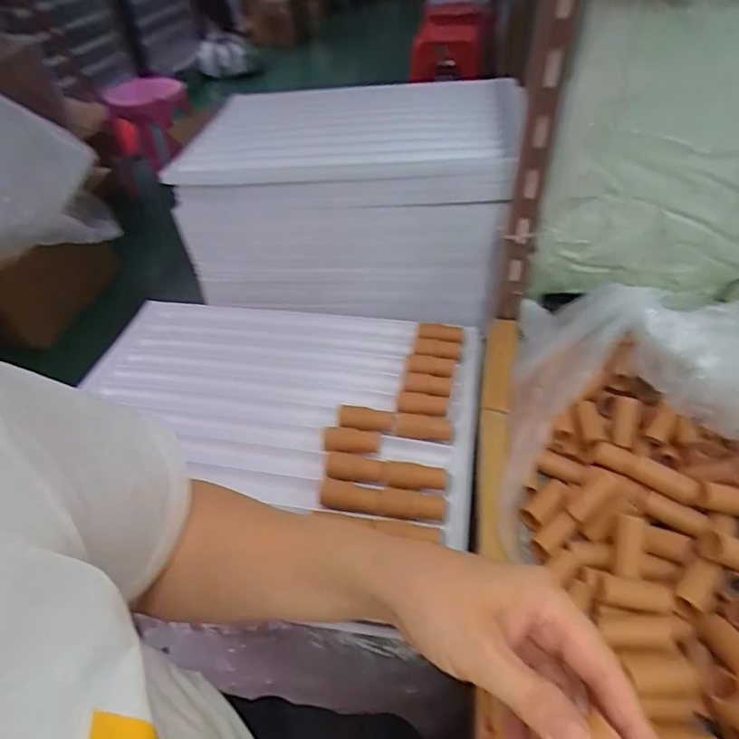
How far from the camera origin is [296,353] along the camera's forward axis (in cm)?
61.4

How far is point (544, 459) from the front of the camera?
1.508ft

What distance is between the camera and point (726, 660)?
326 millimetres

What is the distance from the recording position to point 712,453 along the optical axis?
0.439 metres

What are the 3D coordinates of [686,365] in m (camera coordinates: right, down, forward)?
(0.251, -0.003, 0.406)

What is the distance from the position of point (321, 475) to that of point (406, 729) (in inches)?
9.00

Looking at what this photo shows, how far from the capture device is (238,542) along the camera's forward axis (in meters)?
0.320

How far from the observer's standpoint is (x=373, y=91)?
2.522ft

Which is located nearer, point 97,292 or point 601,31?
point 601,31

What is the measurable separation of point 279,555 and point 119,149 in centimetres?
232.9

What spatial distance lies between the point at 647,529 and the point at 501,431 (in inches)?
5.74

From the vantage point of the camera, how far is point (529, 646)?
25.3 centimetres

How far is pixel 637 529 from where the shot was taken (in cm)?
39.7

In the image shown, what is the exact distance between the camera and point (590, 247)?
586 millimetres

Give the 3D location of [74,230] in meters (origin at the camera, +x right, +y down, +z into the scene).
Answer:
(-0.868, -0.409, 1.508)

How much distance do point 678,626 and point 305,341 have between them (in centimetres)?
45.7

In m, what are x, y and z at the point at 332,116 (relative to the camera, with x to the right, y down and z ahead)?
(-0.052, -0.359, 0.726)

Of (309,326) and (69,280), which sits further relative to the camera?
(69,280)

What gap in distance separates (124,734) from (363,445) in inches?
13.22

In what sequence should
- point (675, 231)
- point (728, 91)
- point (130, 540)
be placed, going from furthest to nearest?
point (675, 231), point (728, 91), point (130, 540)

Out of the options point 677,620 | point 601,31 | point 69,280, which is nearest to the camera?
point 677,620

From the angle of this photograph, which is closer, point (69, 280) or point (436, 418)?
point (436, 418)

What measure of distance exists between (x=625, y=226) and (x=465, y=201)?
176 mm
